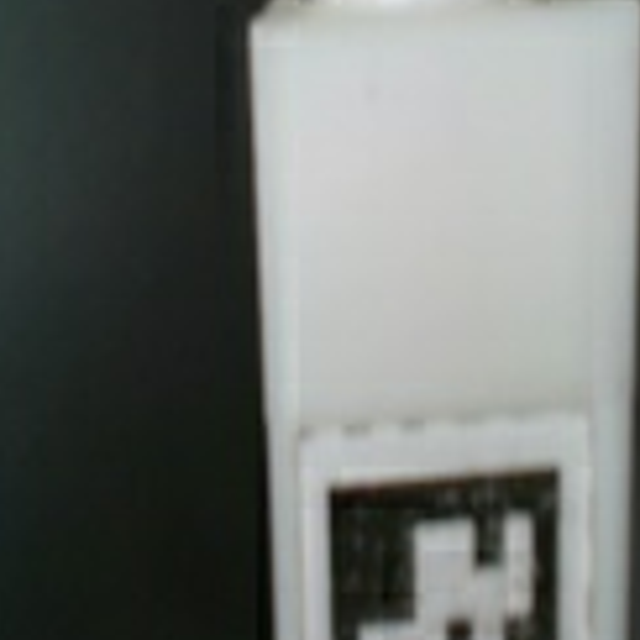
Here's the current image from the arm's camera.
What's the range from the camera to the point at (500, 243)?
(a) 68 millimeters (b) 34 millimeters (c) 136 millimeters
Answer: a
Camera distance of the point at (254, 2)?
(a) 224 millimeters (b) 115 millimeters
Answer: b
Distance of the point at (558, 385) relative to the point at (76, 275)?
(a) 73 millimeters (b) 159 millimeters
Answer: a
Tell me the distance from the viewpoint to the point at (160, 275).
(a) 118 millimeters (b) 83 millimeters
Answer: a
